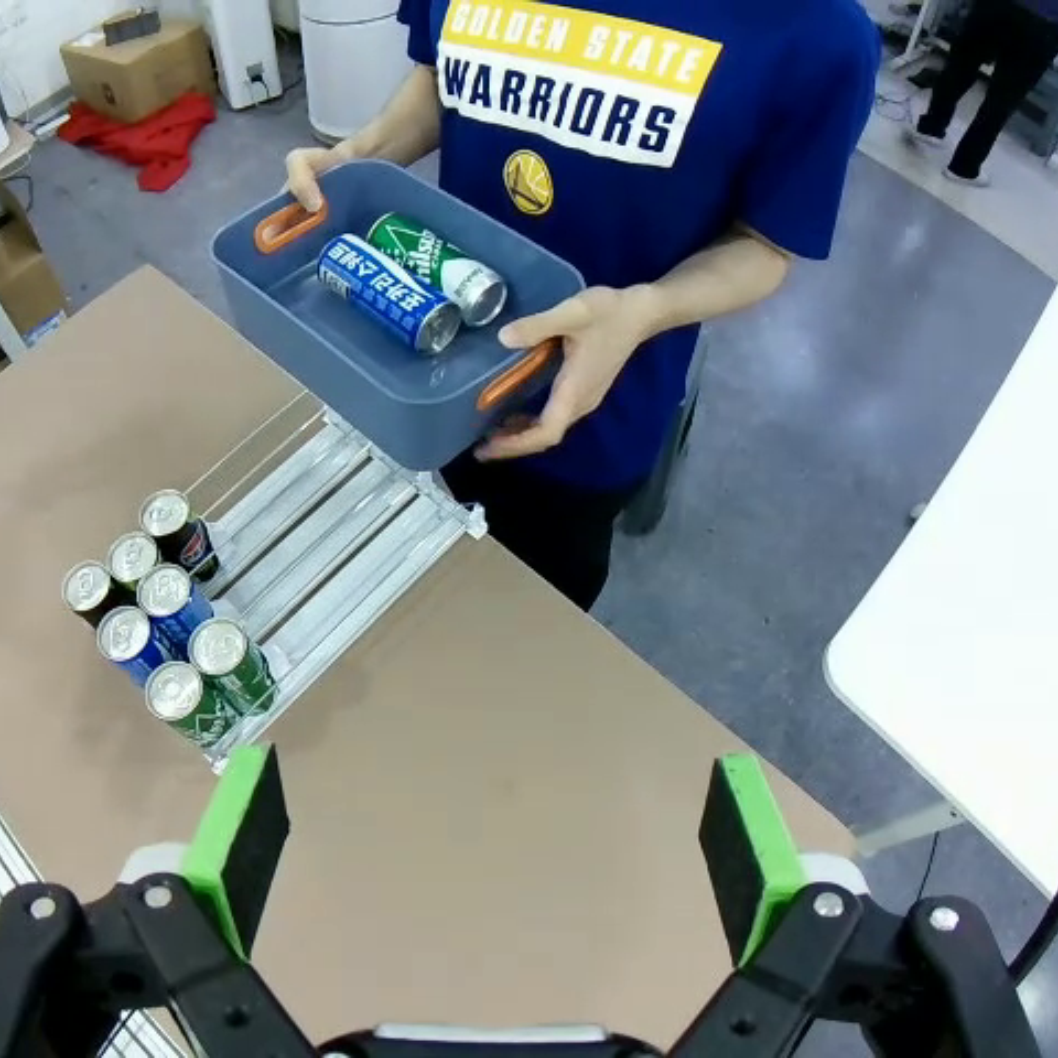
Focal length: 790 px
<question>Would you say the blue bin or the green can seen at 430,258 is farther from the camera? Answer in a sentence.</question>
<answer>Of the blue bin and the green can seen at 430,258, the one farther from the camera is the green can.</answer>
